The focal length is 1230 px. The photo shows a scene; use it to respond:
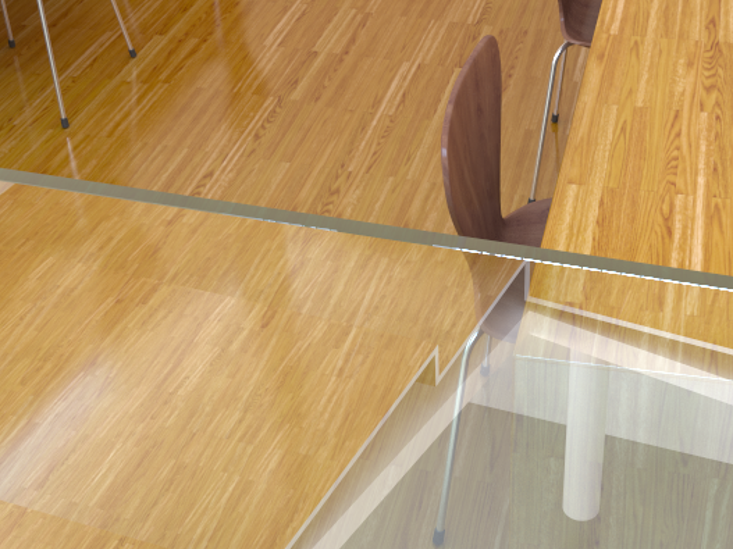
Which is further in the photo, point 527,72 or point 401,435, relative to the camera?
point 527,72

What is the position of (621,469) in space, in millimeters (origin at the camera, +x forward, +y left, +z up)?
(1344, -279, -213)

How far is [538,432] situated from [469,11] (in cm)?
245

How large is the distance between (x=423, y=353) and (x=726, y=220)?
48cm

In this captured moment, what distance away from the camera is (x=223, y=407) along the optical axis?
4.91 feet

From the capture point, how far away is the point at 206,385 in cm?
148

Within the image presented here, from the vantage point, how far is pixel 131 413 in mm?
1556

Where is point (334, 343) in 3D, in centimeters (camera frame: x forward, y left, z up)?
(138, 3, -8)

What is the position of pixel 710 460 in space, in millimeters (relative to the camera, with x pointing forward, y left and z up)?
(1295, -365, -198)

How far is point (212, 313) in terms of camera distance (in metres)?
1.41

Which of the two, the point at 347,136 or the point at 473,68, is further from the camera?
the point at 347,136

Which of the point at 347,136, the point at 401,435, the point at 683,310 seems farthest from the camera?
the point at 347,136

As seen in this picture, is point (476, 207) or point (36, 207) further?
point (476, 207)

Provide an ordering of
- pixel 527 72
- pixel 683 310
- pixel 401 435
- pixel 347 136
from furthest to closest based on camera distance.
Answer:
pixel 527 72, pixel 347 136, pixel 401 435, pixel 683 310

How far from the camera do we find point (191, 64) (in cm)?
339

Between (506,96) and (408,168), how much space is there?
0.44 meters

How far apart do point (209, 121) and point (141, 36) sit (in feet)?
1.90

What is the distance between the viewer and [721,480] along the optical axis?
1.31 meters

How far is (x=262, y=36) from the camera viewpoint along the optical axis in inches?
139

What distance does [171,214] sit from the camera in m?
1.35

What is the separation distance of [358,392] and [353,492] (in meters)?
0.16

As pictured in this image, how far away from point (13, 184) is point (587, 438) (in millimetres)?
691

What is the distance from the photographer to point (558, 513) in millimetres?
1414
